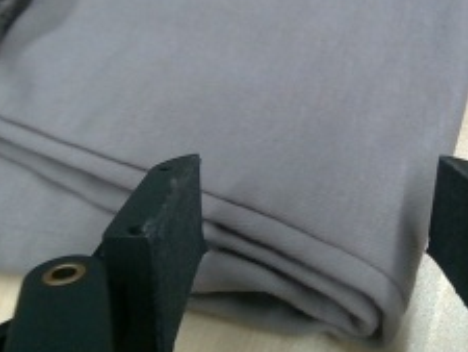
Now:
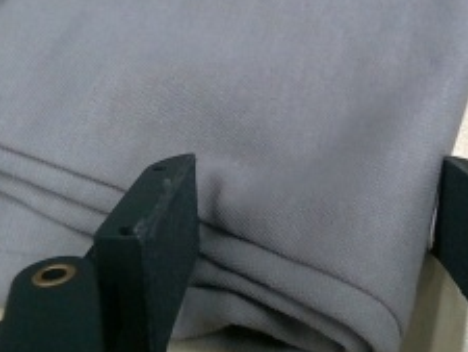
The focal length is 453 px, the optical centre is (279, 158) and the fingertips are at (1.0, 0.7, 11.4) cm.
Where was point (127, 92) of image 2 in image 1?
[168, 103]
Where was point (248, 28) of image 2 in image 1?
[273, 56]
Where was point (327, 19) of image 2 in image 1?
[339, 53]
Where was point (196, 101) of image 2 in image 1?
[226, 116]
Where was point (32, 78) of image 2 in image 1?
[85, 89]
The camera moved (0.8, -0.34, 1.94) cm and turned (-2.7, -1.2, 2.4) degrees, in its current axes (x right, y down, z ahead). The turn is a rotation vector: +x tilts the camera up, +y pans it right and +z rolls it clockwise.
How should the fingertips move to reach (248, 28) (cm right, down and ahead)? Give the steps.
In image 1: (273, 56)
Lens distortion: small
With the camera's turn undone = (273, 56) rotated by (2.7, 1.2, -2.4) degrees = (278, 33)
Parallax in x = 278 - 248 = 30 px
Pixels from centre = 278 - 279 = -1 px
Depth = (focal length × move right - pixels from centre × move ahead) / parallax = (453 × 0.8 - (-1) × 1.94) / 30 = (362.4 - (-1.94)) / 30 = 364.34 / 30 = 12.1 cm
Right of the camera = (x - centre x) × depth / focal length = (248 - 279) × 12.1 / 453 = -0.8 cm
Down from the camera = (y - centre y) × depth / focal length = (28 - 158) × 12.1 / 453 = -3.5 cm
From the fingertips = (right, down, depth) - fingertips = (-0.8, -3.5, 12.1) - (1.0, 0.7, 11.4) = (-1.8, -4.2, 0.7) cm
Is that point where the fingertips would close? no
